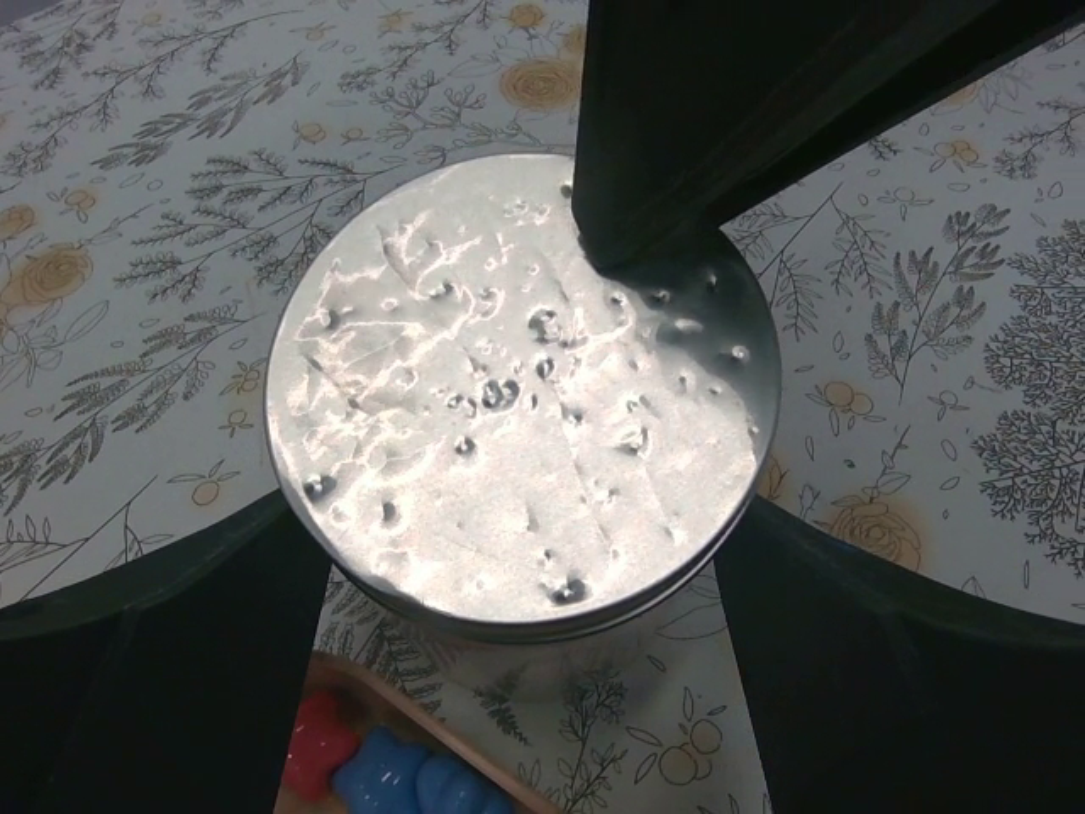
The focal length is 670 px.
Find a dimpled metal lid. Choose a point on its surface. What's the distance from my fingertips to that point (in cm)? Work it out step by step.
Where the fingertips would meet: at (523, 493), depth ≈ 14.9 cm
Dimpled metal lid: at (514, 433), depth ≈ 10.1 cm
Ahead = object depth - fingertip depth = 10.1 - 14.9 = -4.8 cm
Right of the fingertips ≈ -0.1 cm
Down from the fingertips ≈ -1.5 cm
Total distance = √(ahead² + right² + down²) = √((-4.8)² + (-0.1)² + (-1.5)²) = 5.0 cm
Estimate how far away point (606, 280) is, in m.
0.11
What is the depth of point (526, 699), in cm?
17.3
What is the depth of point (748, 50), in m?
0.08
